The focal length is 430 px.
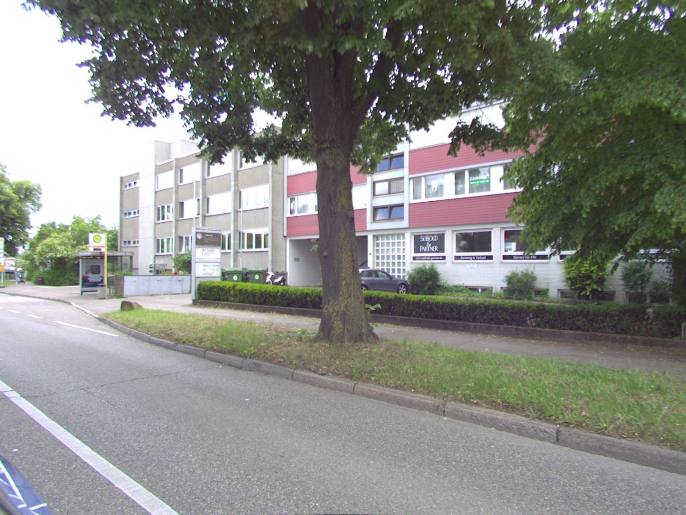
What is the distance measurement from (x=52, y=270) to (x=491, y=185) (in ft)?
152

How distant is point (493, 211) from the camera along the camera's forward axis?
21.6 m

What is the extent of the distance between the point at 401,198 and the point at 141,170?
110 feet

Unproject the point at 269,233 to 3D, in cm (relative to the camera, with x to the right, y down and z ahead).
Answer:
(-542, -173, 3162)

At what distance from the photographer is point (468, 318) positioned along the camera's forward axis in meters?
10.1

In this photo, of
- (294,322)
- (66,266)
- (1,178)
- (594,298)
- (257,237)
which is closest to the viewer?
(294,322)

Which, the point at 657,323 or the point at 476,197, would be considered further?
the point at 476,197

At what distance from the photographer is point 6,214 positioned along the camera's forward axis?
169 feet

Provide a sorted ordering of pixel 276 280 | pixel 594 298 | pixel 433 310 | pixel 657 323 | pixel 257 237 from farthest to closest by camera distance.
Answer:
pixel 257 237 > pixel 276 280 > pixel 594 298 > pixel 433 310 > pixel 657 323

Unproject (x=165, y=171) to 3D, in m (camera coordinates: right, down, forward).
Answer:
(-17.99, -8.46, 43.37)

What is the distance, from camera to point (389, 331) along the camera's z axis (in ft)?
34.4

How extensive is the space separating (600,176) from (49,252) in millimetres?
50641

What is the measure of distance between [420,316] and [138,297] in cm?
1821

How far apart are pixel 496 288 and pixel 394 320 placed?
40.4 feet

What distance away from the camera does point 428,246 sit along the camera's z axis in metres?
24.5

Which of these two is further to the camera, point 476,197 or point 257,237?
point 257,237

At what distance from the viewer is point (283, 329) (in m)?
10.5

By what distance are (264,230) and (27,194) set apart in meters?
42.2

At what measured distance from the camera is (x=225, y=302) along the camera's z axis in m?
16.6

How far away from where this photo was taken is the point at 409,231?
990 inches

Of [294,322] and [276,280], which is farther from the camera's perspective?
[276,280]

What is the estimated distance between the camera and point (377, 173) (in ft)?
38.3

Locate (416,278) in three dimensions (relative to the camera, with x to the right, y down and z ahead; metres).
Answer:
(3.99, 1.12, 23.16)
